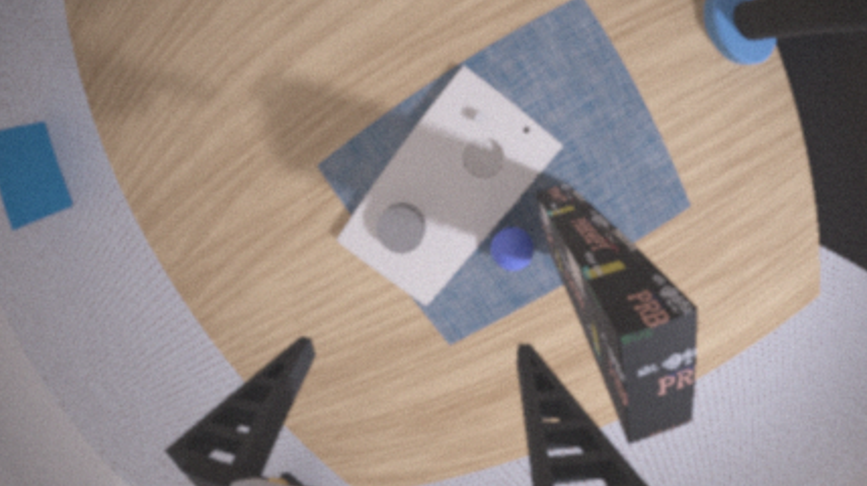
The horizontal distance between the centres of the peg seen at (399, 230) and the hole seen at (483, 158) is 4 inches.
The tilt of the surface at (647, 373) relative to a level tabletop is 0°.
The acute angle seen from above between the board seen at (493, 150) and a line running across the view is 54°.
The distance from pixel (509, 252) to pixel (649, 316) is 8 inches.
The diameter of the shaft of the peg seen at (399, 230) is 2 inches.
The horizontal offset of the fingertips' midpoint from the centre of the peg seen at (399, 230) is 2 inches.
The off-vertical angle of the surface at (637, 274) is 0°.
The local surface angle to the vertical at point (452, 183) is 90°.
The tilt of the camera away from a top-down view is 21°.
